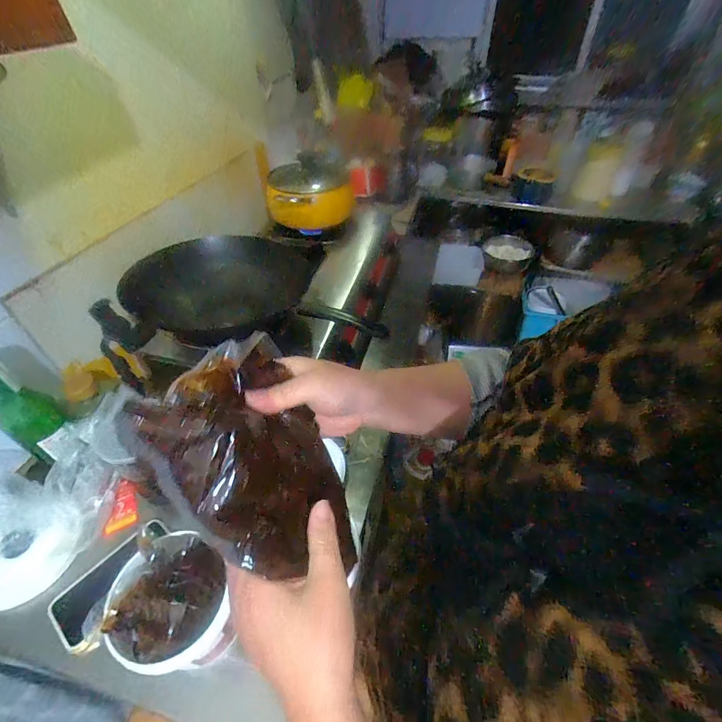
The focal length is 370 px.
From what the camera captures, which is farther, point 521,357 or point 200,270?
point 200,270

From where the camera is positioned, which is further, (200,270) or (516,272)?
(516,272)

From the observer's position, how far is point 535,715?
15.9 centimetres

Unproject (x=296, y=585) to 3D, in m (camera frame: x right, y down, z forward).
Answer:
(-0.042, 0.147, 0.243)

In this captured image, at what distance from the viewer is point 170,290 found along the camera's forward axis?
2.260 feet

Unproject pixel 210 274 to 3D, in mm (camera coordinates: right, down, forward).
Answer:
(-299, -171, 740)

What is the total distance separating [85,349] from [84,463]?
0.669 ft

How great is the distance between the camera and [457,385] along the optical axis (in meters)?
0.370

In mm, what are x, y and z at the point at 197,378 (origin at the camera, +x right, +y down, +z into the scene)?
(-114, 12, 259)

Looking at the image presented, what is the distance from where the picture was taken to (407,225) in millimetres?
1374

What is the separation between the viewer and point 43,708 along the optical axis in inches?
28.95

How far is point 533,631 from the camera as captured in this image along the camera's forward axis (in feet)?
0.585

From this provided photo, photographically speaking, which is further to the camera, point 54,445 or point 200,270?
point 200,270

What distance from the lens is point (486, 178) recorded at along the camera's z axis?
53.26 inches

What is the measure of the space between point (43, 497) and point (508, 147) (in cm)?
152.6

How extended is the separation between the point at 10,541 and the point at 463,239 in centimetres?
160.6

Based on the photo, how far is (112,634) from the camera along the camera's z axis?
1.214 ft

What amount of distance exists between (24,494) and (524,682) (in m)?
0.661

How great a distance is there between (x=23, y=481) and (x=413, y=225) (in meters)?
1.292

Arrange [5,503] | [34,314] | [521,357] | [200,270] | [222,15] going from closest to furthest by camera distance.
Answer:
1. [521,357]
2. [5,503]
3. [34,314]
4. [200,270]
5. [222,15]

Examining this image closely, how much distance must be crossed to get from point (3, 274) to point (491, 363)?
2.218 ft

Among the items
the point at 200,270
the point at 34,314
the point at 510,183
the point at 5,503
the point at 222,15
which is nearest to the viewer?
the point at 5,503

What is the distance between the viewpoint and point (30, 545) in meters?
0.522
